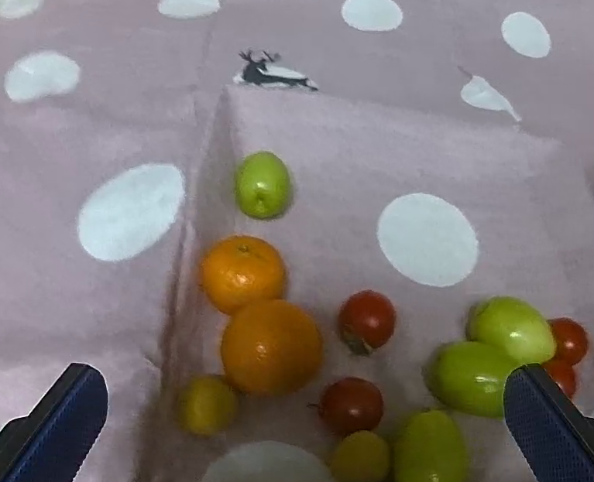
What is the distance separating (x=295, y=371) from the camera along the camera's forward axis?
0.665ft

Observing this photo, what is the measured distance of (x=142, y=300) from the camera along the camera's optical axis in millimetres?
216

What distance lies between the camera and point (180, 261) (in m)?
0.23

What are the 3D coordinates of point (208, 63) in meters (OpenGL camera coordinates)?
(-0.078, 0.156, -0.394)

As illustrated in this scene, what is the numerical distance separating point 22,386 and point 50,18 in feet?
1.29

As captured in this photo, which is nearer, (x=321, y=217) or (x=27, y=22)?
(x=321, y=217)

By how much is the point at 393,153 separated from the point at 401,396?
174 mm

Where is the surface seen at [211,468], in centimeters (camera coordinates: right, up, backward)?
(-3.7, -9.8, -18.7)

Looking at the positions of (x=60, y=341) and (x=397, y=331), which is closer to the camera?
(x=60, y=341)

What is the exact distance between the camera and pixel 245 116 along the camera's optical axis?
1.056 ft

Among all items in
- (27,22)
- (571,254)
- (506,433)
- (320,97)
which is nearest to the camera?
(506,433)

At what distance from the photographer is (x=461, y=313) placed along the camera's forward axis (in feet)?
0.87

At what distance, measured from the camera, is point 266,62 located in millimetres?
407

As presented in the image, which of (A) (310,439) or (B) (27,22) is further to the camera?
(B) (27,22)

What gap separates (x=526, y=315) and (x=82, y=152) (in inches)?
11.48

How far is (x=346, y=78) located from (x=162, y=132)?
0.18 meters

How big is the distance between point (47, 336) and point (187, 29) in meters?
0.34

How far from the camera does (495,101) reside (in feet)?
1.24

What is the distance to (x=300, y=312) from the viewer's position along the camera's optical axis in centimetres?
21.3

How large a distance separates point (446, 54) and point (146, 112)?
1.036ft

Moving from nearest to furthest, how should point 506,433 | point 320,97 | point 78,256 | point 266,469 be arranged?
point 266,469 → point 506,433 → point 78,256 → point 320,97

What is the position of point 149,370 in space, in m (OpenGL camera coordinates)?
(-0.063, -0.055, -0.192)

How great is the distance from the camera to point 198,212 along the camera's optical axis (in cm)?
25.4
